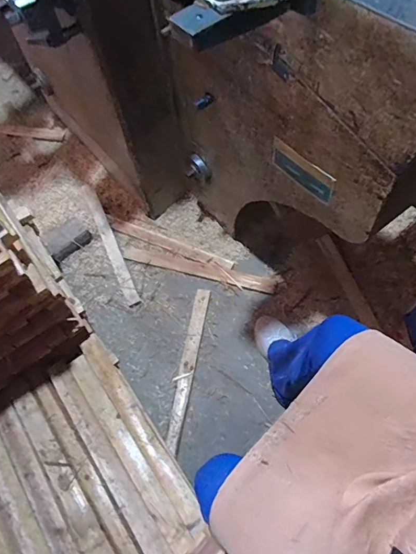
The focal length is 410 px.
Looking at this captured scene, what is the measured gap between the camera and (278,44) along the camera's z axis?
2.101 ft

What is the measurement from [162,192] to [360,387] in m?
0.853

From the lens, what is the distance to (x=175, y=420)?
102.5cm

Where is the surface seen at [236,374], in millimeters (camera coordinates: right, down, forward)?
(77, 262, 1088)

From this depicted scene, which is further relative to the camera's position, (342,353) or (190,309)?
(190,309)

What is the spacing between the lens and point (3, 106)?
1653mm

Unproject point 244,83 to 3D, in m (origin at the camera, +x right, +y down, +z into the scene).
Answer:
(0.069, -0.362, 0.766)

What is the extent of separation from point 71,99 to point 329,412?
1143 mm

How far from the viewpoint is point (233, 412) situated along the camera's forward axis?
3.413ft

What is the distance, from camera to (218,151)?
3.363ft

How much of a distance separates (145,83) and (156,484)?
87.0 centimetres

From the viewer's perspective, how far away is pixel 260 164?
2.897ft

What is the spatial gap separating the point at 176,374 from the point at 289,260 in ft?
1.581

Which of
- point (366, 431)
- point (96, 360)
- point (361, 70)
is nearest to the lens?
point (361, 70)

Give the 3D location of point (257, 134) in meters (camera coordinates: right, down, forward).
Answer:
(0.100, -0.290, 0.831)

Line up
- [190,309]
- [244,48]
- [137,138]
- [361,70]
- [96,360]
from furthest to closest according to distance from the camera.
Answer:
[190,309]
[137,138]
[96,360]
[244,48]
[361,70]

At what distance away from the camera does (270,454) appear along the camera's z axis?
2.039 feet

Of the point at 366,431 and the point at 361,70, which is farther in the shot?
the point at 366,431

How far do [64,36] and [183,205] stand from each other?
0.618m

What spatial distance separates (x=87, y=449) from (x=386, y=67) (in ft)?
2.611

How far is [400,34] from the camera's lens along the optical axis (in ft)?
1.566

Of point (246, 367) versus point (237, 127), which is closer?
point (237, 127)

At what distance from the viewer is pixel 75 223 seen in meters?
1.301
